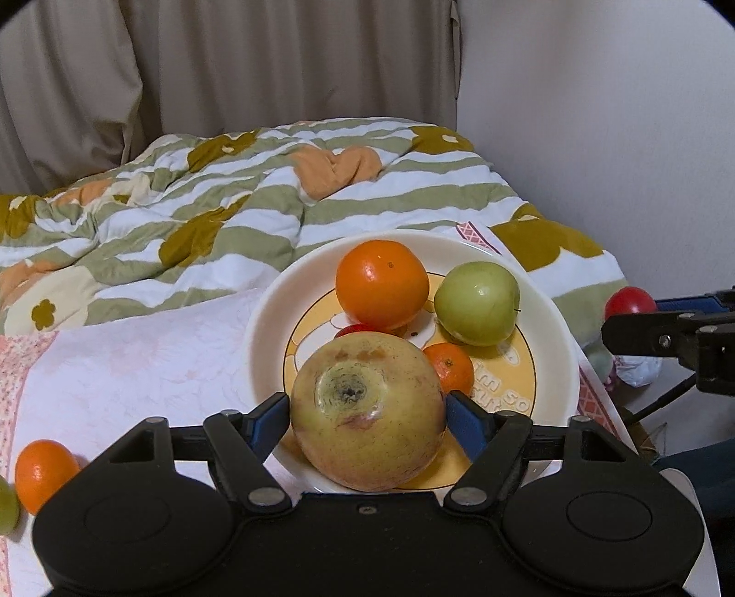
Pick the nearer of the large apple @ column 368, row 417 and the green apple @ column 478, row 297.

large apple

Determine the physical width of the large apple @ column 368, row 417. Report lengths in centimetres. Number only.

6.3

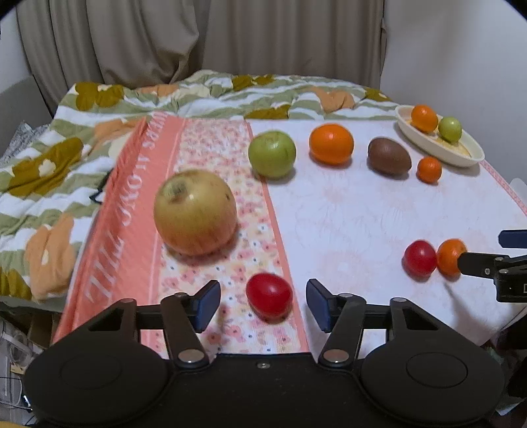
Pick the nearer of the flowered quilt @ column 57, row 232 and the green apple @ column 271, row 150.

green apple

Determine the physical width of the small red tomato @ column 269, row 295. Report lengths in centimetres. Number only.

3.1

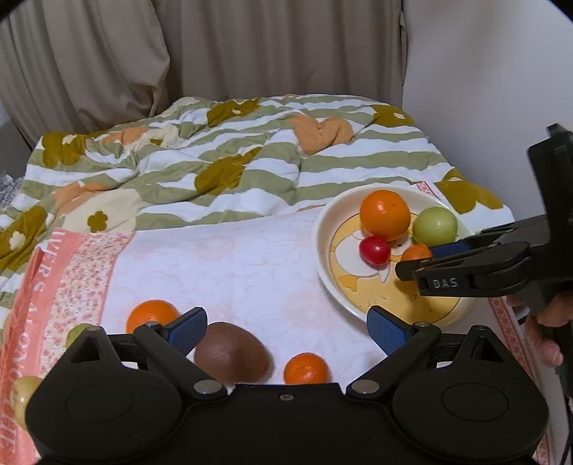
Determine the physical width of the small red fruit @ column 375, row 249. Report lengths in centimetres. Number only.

3.4

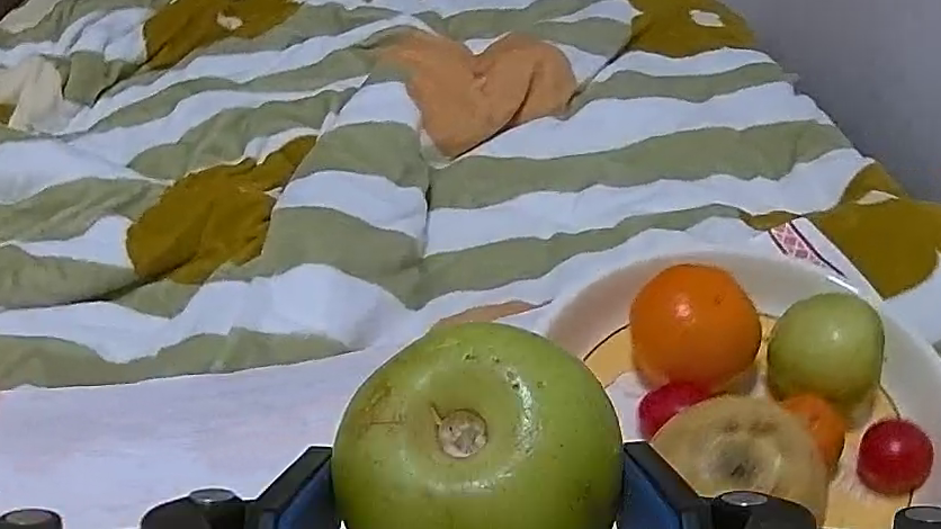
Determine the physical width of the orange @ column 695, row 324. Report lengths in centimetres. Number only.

5.8

